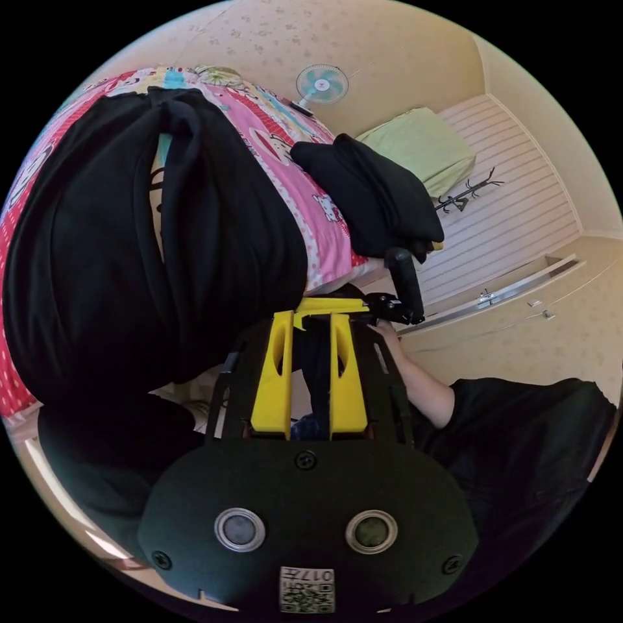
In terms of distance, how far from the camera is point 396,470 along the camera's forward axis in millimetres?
42

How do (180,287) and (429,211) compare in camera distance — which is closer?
(180,287)

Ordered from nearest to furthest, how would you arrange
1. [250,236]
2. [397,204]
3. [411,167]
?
1. [250,236]
2. [397,204]
3. [411,167]

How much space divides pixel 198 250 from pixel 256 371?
0.152 meters

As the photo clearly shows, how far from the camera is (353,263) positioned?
37.9 centimetres

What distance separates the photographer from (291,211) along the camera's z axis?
28.4cm

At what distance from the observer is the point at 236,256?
0.619 feet

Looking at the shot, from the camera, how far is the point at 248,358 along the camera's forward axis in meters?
0.087

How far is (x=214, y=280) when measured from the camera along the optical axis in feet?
0.556

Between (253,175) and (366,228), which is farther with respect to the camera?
(366,228)

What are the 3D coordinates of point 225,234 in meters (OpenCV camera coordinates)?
(-0.101, -0.096, 0.181)

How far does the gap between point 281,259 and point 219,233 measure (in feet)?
0.283

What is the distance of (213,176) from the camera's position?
0.176 metres

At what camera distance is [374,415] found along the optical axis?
0.213 feet

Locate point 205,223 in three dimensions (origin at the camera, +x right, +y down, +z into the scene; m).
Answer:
(-0.118, -0.104, 0.162)

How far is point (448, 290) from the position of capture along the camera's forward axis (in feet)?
6.430

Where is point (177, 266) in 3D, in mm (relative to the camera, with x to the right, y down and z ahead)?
(-129, -50, 140)

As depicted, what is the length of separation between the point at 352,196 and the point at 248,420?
45.5 centimetres

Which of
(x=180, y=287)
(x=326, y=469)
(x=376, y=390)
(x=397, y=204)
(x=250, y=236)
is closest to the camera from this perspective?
(x=326, y=469)

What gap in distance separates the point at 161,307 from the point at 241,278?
9.2 centimetres

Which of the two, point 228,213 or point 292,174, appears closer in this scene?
point 228,213

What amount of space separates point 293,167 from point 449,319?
1.558 m
